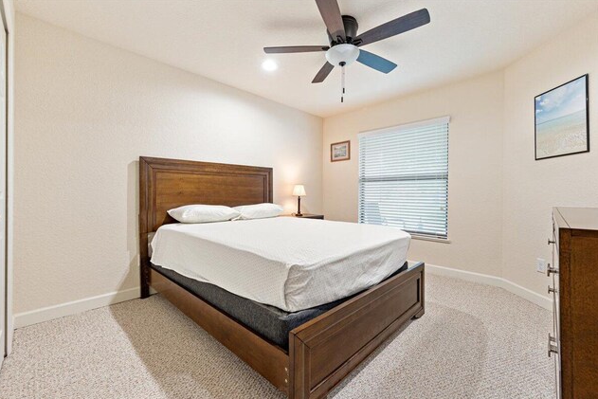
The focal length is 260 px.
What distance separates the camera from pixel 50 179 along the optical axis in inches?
88.6

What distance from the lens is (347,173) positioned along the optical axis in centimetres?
457

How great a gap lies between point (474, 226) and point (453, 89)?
1.74 metres

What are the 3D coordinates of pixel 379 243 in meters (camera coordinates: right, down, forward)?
(0.56, 0.30, 1.83)

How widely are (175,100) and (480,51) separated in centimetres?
323

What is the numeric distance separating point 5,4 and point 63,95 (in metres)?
0.75

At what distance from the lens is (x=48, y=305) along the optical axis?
224 cm

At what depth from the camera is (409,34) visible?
2340 mm

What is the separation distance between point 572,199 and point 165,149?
3.91 m

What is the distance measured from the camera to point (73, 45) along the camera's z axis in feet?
7.75

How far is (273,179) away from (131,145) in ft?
6.32

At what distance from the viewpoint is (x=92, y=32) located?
2.37m

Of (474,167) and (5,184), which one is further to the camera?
(474,167)

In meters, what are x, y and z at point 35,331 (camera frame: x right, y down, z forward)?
(-2.06, 1.03, 2.05)

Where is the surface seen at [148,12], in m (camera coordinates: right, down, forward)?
(-1.20, -1.49, 2.10)

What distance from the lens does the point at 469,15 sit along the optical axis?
82.2 inches

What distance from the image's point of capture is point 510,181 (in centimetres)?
291

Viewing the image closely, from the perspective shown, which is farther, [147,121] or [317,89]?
[317,89]

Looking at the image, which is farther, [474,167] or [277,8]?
[474,167]

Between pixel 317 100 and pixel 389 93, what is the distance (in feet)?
3.45

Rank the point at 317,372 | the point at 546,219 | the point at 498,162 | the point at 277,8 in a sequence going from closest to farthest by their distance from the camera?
1. the point at 317,372
2. the point at 277,8
3. the point at 546,219
4. the point at 498,162

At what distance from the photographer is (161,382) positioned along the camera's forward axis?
1497mm

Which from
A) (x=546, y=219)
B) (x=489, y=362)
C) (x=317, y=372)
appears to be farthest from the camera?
(x=546, y=219)
